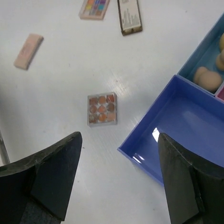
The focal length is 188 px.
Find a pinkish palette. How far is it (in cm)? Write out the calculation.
Location: (28, 50)
Endpoints: (19, 68), (37, 34)
Size in the image = √((37 − 19)² + (68 − 34)²) = 38 px
Actual size ≈ 11.2 cm
Depth = focal length × actual size ÷ size in the image = 188 × 11.2 ÷ 38 = 55.4 cm
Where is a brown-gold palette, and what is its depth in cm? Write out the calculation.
Location: (129, 16)
Endpoints: (119, 18), (139, 15)
Size in the image = √((139 − 119)² + (18 − 15)²) = 20 px
Actual size ≈ 5.2 cm
Depth = focal length × actual size ÷ size in the image = 188 × 5.2 ÷ 20 = 48.9 cm
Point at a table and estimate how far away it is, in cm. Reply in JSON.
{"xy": [98, 164], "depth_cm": 39.2}
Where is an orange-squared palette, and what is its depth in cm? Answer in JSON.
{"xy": [101, 109], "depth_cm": 41.9}
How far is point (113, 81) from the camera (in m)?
0.44
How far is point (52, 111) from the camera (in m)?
0.45
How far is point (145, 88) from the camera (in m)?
0.41
